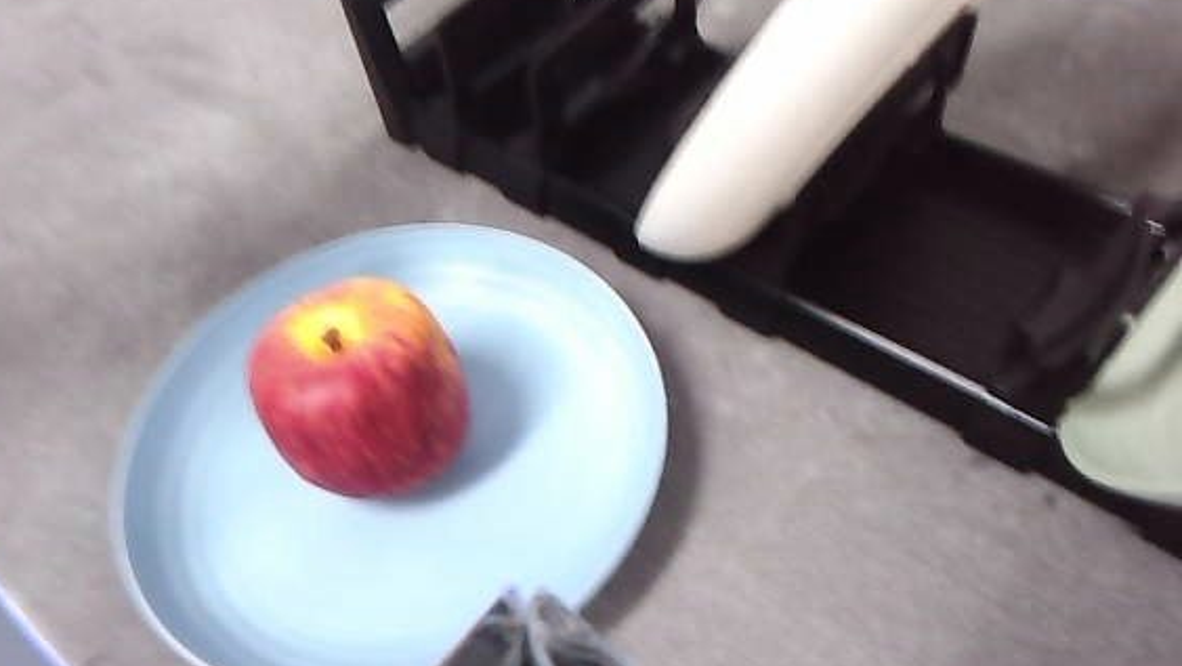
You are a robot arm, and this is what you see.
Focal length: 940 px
Q1. gripper aperture needed for the apple? Reply in plain English.
A1. Best guess: 0.066 m.

Q2. What depth does the camera see the blue plate at? Reply in plain English.
A2. Somewhere near 0.330 m.

